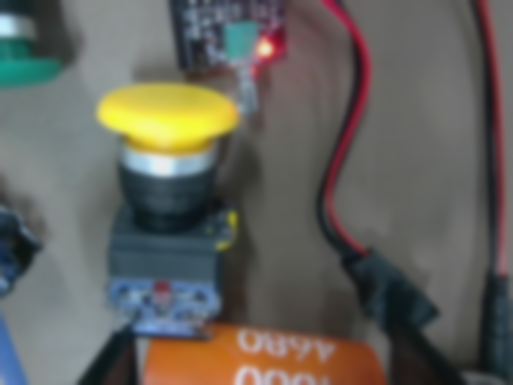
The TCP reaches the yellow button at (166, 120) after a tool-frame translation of 0.03 meters left, 0.08 meters up and 0.05 meters back.
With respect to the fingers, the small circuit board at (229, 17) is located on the left.
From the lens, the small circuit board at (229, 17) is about 0.13 meters away.
